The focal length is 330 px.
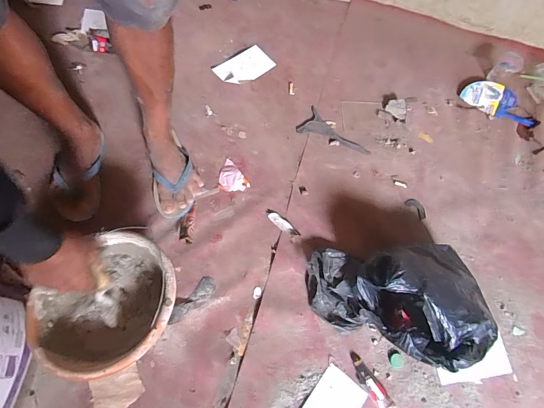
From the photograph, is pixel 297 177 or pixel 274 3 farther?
pixel 274 3

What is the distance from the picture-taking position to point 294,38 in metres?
1.051

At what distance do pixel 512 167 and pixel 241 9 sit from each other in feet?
3.180

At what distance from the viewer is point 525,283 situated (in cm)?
79.8

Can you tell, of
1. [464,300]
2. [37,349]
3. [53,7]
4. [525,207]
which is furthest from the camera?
[53,7]

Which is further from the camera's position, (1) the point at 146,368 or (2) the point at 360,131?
(2) the point at 360,131

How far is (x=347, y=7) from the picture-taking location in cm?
109.7

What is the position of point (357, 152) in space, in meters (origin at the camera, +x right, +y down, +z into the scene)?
(0.242, -0.146, 0.917)

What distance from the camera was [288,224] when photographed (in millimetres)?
830

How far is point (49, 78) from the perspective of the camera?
0.649 m

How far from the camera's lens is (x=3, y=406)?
1.907ft

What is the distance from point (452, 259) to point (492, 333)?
16.0 centimetres

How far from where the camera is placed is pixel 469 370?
0.705 metres

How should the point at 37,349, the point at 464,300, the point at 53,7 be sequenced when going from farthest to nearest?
the point at 53,7 > the point at 464,300 > the point at 37,349

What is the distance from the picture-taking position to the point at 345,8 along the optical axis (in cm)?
109.9

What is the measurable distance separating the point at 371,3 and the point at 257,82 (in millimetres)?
486

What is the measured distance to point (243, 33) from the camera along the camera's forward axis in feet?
3.448

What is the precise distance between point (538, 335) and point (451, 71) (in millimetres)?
788

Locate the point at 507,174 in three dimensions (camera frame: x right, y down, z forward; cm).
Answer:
(66.0, -8.3, 91.2)

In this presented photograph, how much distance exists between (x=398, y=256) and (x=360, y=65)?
671 mm

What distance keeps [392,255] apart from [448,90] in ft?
2.156

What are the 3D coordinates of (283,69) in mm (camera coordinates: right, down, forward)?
(36, -415, 1004)
